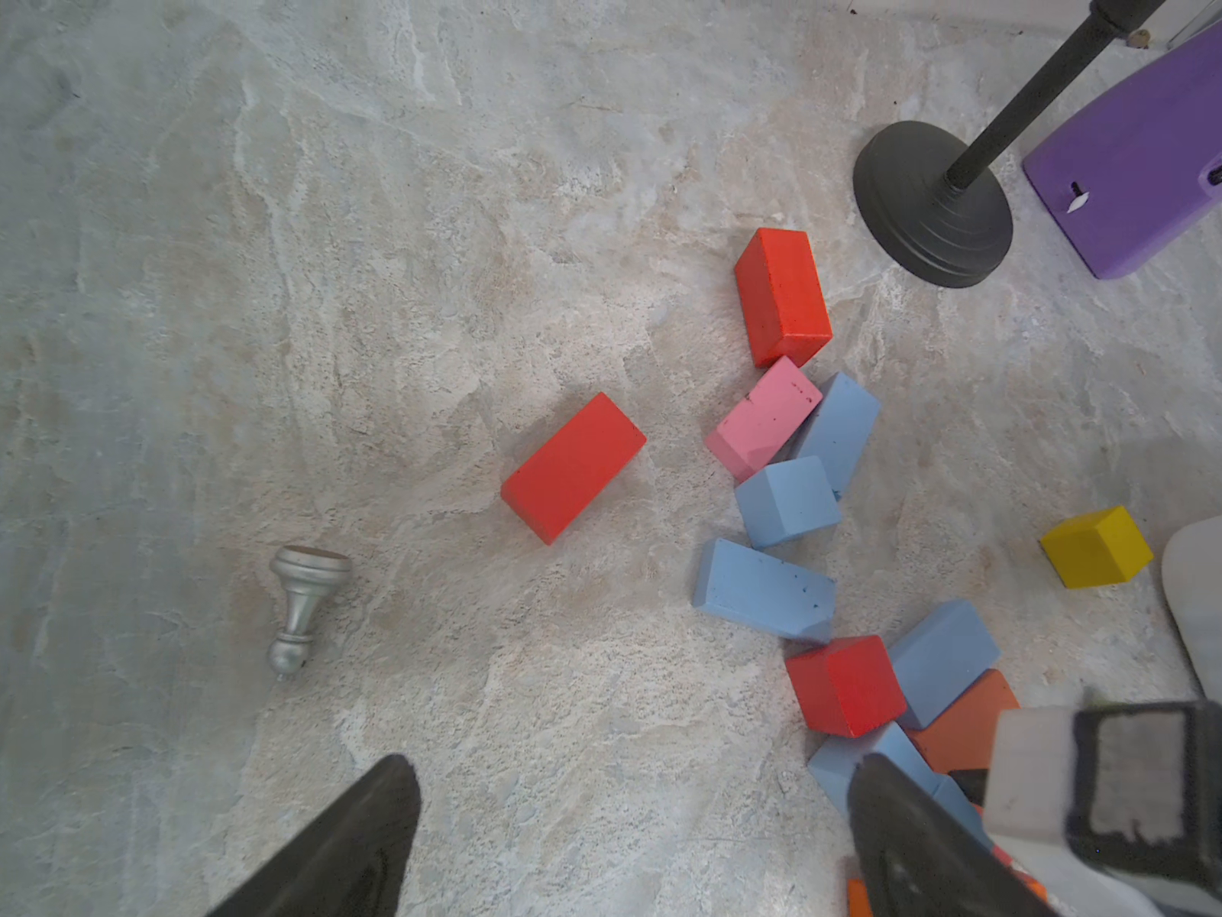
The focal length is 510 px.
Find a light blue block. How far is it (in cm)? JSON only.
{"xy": [787, 501], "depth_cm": 21.5}
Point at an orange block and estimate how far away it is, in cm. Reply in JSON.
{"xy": [782, 300], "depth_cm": 24.6}
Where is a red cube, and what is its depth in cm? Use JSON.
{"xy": [843, 676], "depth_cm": 19.9}
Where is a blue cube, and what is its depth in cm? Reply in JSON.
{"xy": [757, 590], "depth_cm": 21.5}
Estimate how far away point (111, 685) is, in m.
0.16
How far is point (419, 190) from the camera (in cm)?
24.1
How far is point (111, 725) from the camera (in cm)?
15.8
